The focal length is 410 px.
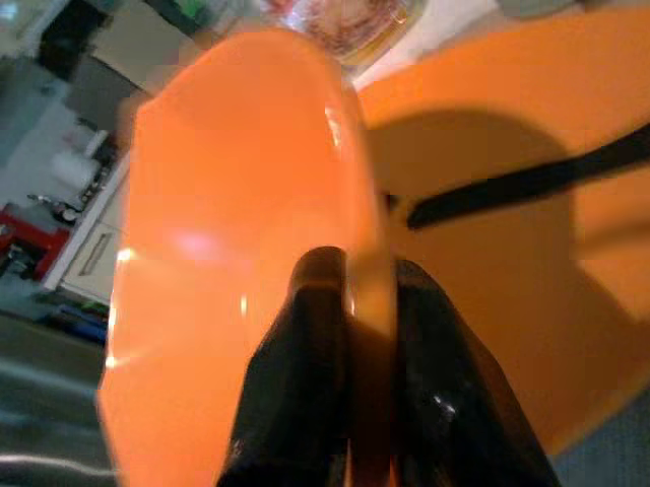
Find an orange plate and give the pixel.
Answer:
(508,264)

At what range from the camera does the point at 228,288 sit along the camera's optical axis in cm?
21.4

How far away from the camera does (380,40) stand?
11.98 inches

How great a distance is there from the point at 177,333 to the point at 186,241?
0.05m

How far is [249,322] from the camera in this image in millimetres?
204

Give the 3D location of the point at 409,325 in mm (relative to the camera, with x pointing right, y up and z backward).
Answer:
(14, -14, -66)

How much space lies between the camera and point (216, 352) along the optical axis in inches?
8.21

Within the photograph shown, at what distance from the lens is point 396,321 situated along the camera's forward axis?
0.07m

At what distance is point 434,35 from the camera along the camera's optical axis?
0.26m

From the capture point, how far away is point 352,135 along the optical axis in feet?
0.26

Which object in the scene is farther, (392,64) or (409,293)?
(392,64)

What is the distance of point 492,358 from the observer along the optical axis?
6.6 cm

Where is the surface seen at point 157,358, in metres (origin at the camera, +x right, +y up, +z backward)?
(-0.087, -0.062, -0.213)

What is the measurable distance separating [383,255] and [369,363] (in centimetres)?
1.8

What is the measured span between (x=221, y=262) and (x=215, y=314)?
0.089 feet

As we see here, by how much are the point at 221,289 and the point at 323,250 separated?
0.14 m

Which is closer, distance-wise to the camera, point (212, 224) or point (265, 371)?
point (265, 371)

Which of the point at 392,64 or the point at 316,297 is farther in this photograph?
the point at 392,64
